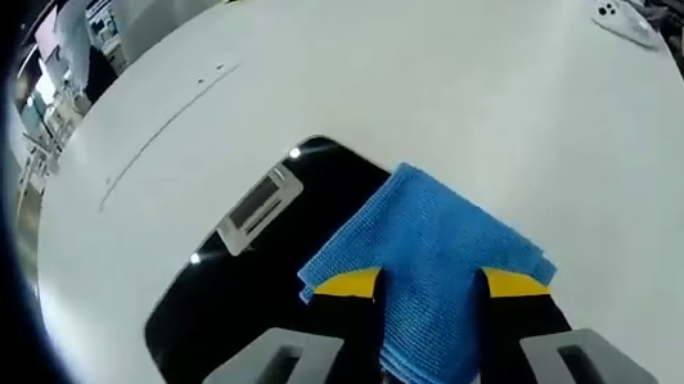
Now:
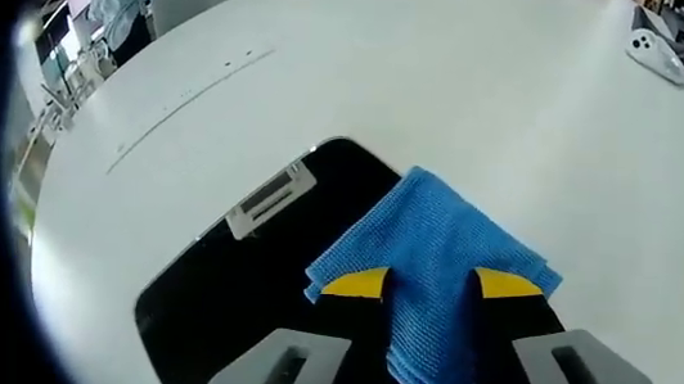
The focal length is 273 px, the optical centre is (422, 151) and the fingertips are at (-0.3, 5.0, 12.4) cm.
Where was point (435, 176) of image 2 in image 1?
[423, 172]
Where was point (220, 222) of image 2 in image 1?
[212, 235]
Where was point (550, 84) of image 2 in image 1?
[518, 60]
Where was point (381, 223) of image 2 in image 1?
[370, 223]
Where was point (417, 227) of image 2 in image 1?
[408, 226]
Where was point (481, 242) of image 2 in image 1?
[477, 236]
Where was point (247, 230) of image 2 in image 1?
[243, 245]
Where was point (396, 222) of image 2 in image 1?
[386, 221]
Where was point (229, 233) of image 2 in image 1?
[225, 249]
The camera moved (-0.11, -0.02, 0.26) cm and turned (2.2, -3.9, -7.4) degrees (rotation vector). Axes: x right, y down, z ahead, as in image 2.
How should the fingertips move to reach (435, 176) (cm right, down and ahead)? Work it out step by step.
Match in image 1: (423, 172)
Lens distortion: small
Corrected for the turn = (423, 172) rotated by (-2.2, 3.9, 7.4) degrees = (438, 184)
Disparity in y = 184 - 176 = 8 px, too small to triangulate
Depth ≈ 15.3 cm
Right of the camera = (x - centre x) * depth / focal length = (435 - 422) * 15.3 / 273 = 0.7 cm
Down from the camera = (y - centre y) * depth / focal length = (176 - 151) * 15.3 / 273 = 1.4 cm
Offset = (right, down, depth) - fingertips = (0.7, 1.4, 15.3) - (-0.3, 5.0, 12.4) = (1.0, -3.6, 2.9) cm
Between the fingers? no
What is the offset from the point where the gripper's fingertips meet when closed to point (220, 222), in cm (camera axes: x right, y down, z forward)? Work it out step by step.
Match in image 1: (212, 235)
Lens distortion: too large to triangulate
Depth ≈ 13.9 cm
Right of the camera ≈ -13.4 cm
Down from the camera ≈ 4.7 cm
Offset = (right, down, depth) - fingertips = (-13.4, 4.7, 13.9) - (-0.3, 5.0, 12.4) = (-13.1, -0.3, 1.5) cm
Between the fingers? no
